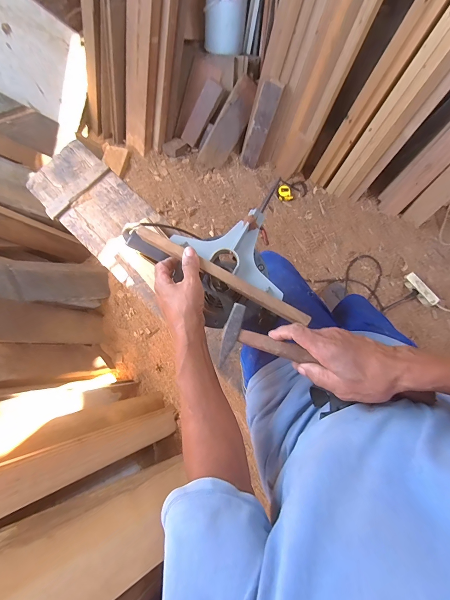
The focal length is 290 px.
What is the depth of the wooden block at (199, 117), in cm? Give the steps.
Endpoints: (217, 82), (186, 144)
Actual size ~ 30.9 cm
Apparent size = sqrt((217 - 186)**2 + (144 - 82)**2) = 69 px
Distance from the camera = focal length * actual size / apparent size = 290 * 30.9 / 69 = 129.9 cm
